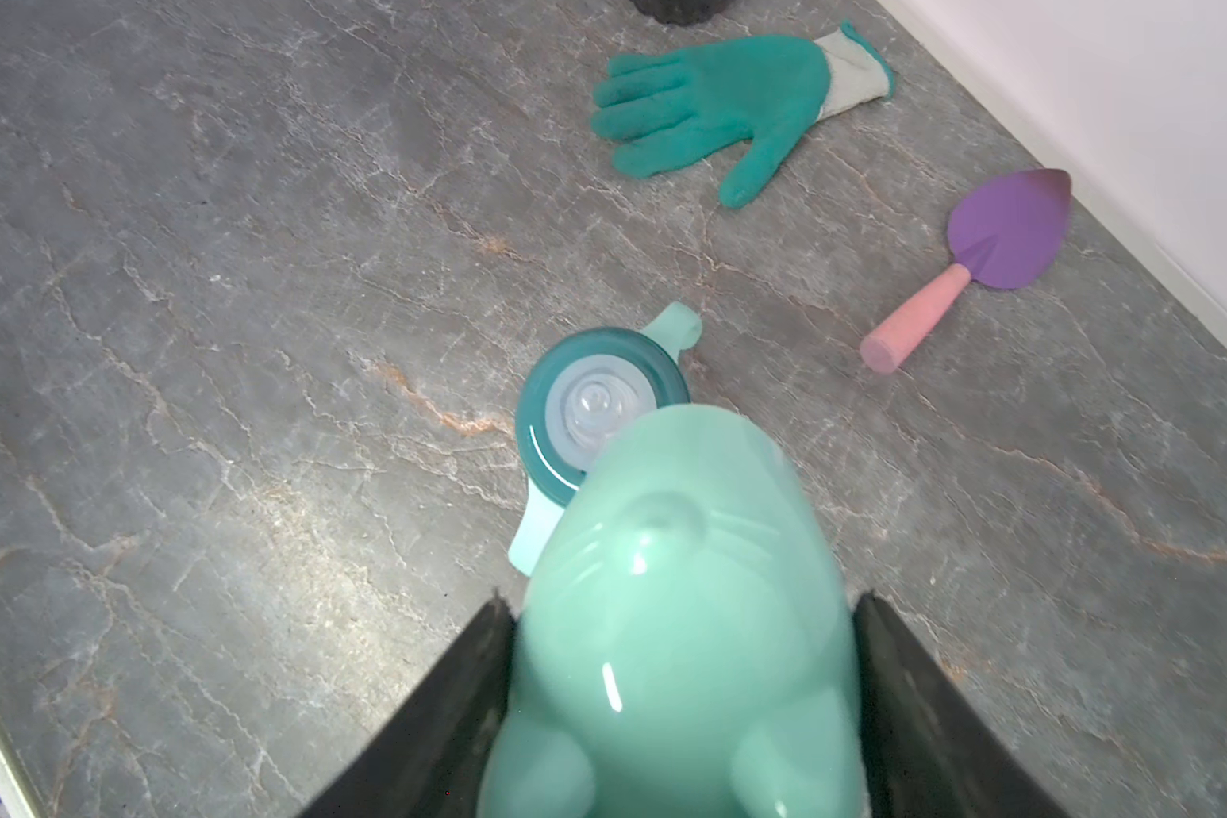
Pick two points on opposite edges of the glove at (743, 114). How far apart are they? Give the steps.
Physical size ≈ 12.1 cm
Opposite edges: (732, 39), (755, 195)
Apparent size = sqrt((755 - 732)^2 + (195 - 39)^2) = 158 px
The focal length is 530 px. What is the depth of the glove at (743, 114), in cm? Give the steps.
Depth = focal length * physical size / apparent size = 530 * 12.1 / 158 = 40.6 cm
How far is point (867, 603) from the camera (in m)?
0.092
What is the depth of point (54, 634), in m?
0.289
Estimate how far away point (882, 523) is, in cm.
33.7
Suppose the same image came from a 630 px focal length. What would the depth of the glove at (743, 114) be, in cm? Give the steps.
Depth = focal length * physical size / apparent size = 630 * 12.1 / 158 = 48.2 cm
